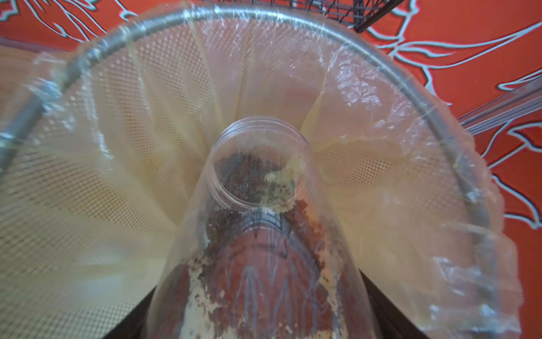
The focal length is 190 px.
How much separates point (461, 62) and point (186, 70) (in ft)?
1.398

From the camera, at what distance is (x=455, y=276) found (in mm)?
89

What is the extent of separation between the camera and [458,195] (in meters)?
0.103

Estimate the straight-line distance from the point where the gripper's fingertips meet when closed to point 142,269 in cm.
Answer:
13.6

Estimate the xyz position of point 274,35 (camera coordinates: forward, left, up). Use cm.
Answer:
(14.0, -0.7, 8.9)

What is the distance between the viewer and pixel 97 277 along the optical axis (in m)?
0.133

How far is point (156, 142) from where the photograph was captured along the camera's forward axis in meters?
0.183

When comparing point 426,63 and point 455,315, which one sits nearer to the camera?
point 455,315

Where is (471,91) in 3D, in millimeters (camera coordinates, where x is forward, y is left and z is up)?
(360, -391, 130)

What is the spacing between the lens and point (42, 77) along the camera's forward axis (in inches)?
4.01

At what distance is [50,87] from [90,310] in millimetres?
127

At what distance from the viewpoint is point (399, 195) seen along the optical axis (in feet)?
0.418

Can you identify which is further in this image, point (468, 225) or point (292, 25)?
point (292, 25)

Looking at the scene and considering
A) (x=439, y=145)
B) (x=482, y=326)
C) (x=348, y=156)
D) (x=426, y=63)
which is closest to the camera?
(x=482, y=326)

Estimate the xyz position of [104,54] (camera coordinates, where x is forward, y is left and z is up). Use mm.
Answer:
(116, 99, 64)

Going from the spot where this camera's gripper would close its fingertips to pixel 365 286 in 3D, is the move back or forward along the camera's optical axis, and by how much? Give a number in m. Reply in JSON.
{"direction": "back", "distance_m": 0.017}

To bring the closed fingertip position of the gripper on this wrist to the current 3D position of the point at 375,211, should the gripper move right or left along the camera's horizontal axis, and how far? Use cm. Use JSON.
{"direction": "right", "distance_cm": 8.2}

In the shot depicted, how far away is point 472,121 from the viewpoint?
41.2 centimetres

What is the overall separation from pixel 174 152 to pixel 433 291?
233mm

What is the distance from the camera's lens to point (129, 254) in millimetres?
164

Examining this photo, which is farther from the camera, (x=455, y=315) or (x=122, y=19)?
(x=122, y=19)

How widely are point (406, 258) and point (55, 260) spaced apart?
0.202 m

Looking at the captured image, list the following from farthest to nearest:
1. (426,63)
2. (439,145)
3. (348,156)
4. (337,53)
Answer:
1. (426,63)
2. (348,156)
3. (337,53)
4. (439,145)

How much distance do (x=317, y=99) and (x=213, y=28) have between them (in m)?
0.093

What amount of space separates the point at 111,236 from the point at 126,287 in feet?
0.128

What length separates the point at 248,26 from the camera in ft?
0.448

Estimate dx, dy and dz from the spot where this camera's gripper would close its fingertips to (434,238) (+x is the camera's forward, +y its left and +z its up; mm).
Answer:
(3, -87, 15)
